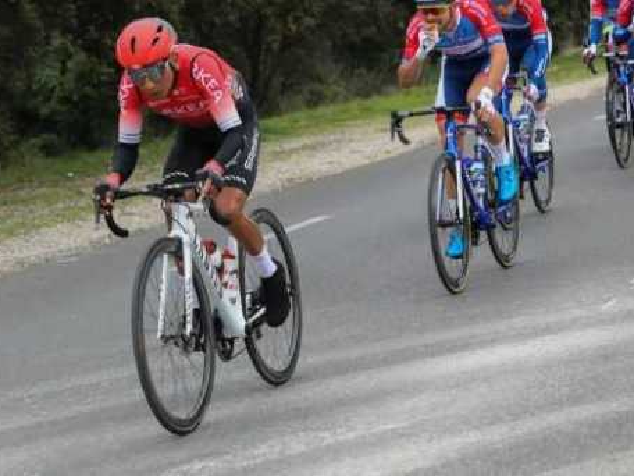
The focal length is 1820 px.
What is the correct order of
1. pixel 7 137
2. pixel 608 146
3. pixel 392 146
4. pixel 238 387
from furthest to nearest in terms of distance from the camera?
pixel 7 137 → pixel 392 146 → pixel 608 146 → pixel 238 387

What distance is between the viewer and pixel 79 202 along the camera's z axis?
66.6ft

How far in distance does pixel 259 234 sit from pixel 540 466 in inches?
91.1

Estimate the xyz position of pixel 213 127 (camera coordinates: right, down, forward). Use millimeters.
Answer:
(-491, -524, 8595)

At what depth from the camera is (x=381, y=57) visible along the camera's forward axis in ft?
181

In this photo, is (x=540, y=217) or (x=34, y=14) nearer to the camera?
(x=540, y=217)

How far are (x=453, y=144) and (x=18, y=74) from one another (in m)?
23.1

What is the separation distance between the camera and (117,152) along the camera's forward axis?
8346 mm

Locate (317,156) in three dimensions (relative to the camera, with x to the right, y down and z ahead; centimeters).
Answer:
(1, -105, 2336)

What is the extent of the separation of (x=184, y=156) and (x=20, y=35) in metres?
18.6

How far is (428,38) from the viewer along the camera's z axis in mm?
10684

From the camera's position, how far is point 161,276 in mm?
7655

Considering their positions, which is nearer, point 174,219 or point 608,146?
point 174,219

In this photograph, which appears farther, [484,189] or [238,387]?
[484,189]

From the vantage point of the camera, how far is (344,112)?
105 feet

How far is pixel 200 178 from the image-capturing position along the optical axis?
7657 mm

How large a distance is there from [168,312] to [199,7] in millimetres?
29590

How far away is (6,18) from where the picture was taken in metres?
25.6

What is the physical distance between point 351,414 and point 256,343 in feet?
3.18

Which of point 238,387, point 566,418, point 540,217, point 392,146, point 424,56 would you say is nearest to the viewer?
point 566,418

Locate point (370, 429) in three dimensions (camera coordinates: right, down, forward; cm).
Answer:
(22, 79, 750)

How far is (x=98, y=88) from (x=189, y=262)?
35.4 m

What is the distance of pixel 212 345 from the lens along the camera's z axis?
316 inches
